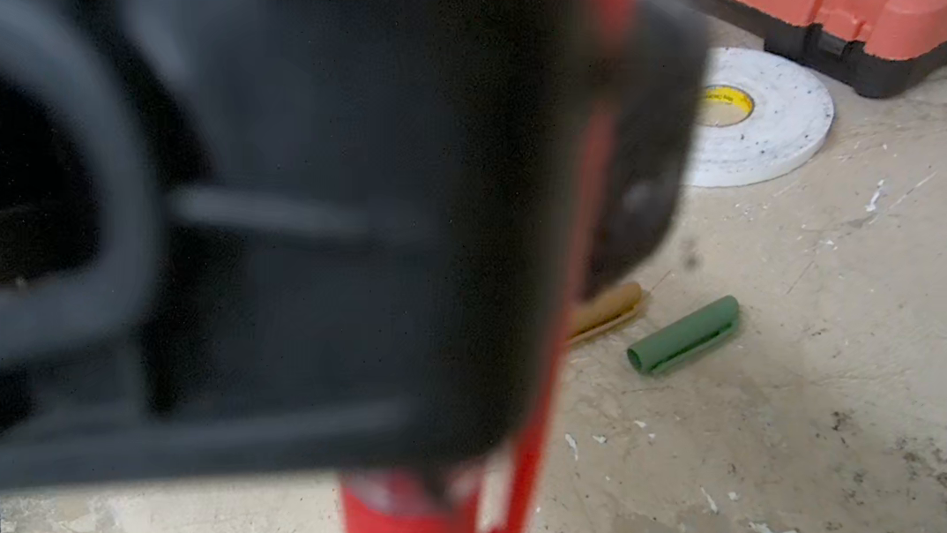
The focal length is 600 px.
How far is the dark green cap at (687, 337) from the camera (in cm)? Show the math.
True size ~ 5.8 cm
Edges: (632, 367), (740, 310)
Apparent size = sqrt((740 - 632)**2 + (367 - 310)**2) = 122 px
Distance = focal length * true size / apparent size = 600 * 5.8 / 122 = 28.5 cm
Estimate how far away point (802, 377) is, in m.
0.27
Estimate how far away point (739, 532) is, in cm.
23.8
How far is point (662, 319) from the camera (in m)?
0.30
